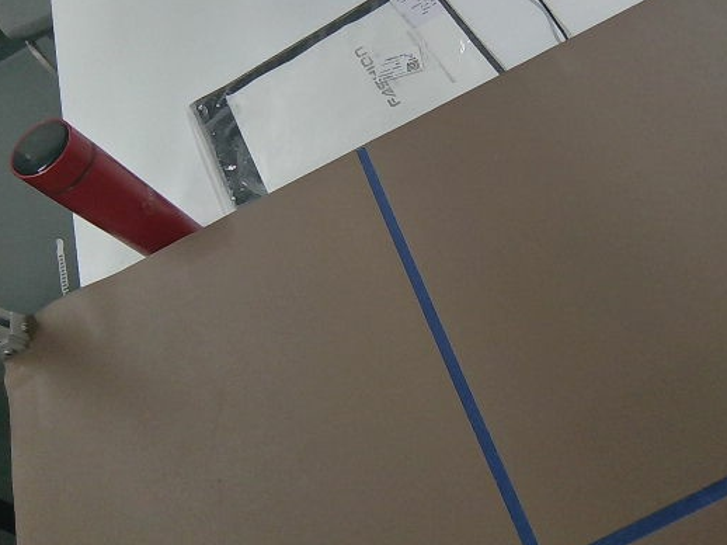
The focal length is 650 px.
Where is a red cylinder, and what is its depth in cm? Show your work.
Position in the image: (97, 183)
Endpoints: (22, 135), (166, 245)
Size in pixels = √((166 - 22)² + (245 - 135)²) = 181 px
Real size ≈ 16.3 cm
Distance = focal length × real size / size in pixels = 650 × 16.3 / 181 = 58.5 cm
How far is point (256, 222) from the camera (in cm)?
63.0
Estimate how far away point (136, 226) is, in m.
0.641
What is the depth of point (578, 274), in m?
0.525
